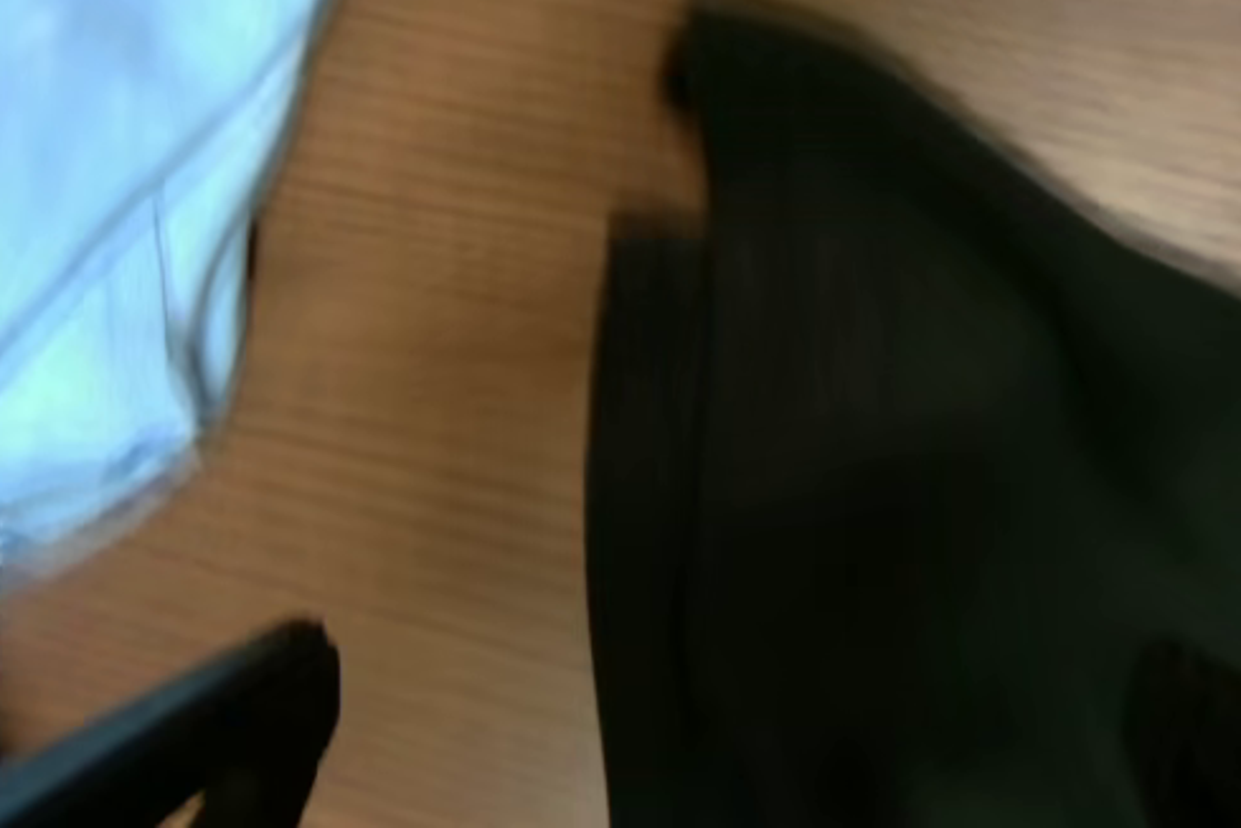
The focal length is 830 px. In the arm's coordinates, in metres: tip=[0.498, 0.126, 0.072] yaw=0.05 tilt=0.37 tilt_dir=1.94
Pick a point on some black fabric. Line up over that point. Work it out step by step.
Black fabric: at (983, 463)
Spot straight below the gripper: (775, 502)
Error right in the image: about 0.041 m
Error up in the image: about 0.010 m
Image right, in the arm's axes = (cos(yaw), sin(yaw)) = (cos(0.05), sin(0.05)) = (0.999, 0.050)
Image up, in the arm's axes = (-sin(yaw), cos(yaw)) = (-0.050, 0.999)
Move = error right * image right + error up * image up = 0.041 * (0.999, 0.050) + 0.010 * (-0.050, 0.999) = (0.040, 0.012) m
Target = tip + move = (0.498, 0.126) + (0.040, 0.012) = (0.538, 0.138) m
Distance to move = sqrt(0.040^2 + 0.012^2) = 0.042 m
Lined up to begin with (within 0.02 m)? 0.042 >= 0.02, so no
